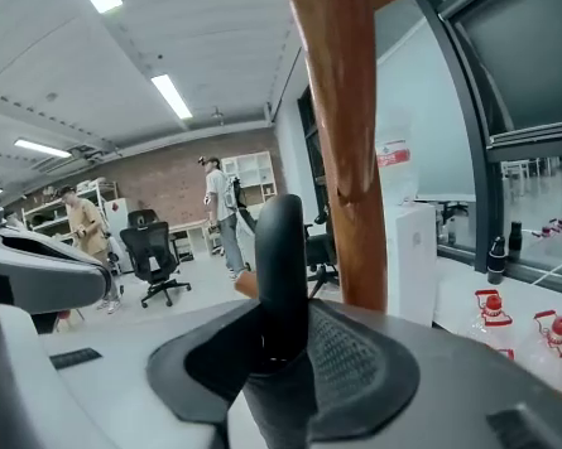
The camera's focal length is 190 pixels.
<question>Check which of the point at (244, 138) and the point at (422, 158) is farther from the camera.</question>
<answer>point at (244, 138)</answer>
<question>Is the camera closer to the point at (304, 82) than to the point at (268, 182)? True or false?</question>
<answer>True.</answer>
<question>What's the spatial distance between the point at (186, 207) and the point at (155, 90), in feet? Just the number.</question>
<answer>8.2</answer>
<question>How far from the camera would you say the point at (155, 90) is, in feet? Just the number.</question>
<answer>6.7</answer>
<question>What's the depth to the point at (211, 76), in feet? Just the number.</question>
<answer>7.3</answer>
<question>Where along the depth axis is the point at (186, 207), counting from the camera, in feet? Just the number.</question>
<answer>13.1</answer>
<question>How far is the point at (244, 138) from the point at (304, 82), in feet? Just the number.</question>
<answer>6.3</answer>
